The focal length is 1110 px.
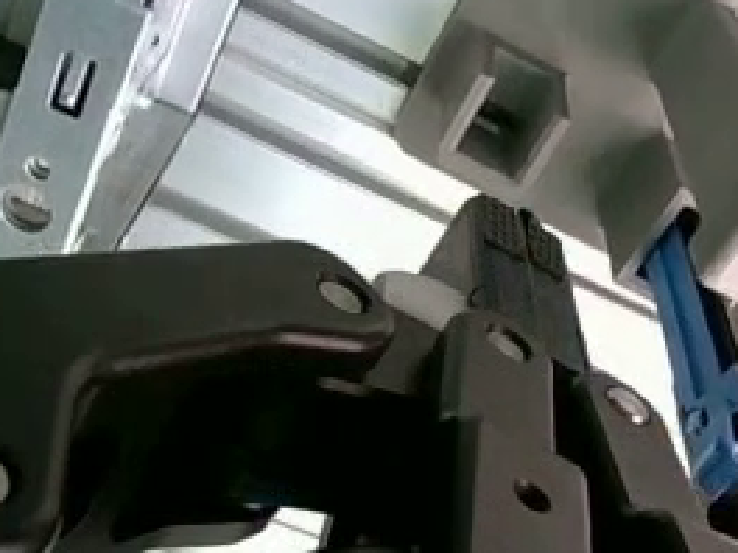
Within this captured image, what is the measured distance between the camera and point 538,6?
1.135 ft

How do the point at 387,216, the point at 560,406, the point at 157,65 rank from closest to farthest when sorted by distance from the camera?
1. the point at 560,406
2. the point at 157,65
3. the point at 387,216

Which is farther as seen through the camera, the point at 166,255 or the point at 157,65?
the point at 157,65

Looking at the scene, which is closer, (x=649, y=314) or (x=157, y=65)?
(x=157, y=65)

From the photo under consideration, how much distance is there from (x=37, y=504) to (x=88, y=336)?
0.069 feet

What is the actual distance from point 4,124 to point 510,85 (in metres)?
0.19

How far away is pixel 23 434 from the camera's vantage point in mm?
78

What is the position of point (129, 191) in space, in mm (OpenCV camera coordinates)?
(-67, -23, 315)

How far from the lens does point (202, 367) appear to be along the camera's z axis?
98mm

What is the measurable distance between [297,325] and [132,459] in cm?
2.0

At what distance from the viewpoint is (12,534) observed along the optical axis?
70mm

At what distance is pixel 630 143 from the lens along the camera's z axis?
364 millimetres

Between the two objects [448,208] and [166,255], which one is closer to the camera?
[166,255]

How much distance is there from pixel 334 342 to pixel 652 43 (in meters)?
0.27

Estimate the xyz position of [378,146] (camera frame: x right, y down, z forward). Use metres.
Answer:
(0.004, -0.044, 0.380)

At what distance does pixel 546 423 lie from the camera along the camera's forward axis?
4.39 inches

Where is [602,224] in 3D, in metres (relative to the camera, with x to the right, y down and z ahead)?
(0.080, -0.017, 0.376)

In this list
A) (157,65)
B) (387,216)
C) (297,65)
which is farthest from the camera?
(387,216)

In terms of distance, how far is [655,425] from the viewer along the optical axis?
0.408 feet

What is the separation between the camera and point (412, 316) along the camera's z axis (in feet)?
0.43

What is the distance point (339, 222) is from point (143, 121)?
0.08m

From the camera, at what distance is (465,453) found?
0.314 ft

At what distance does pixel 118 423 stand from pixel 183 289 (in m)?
0.01
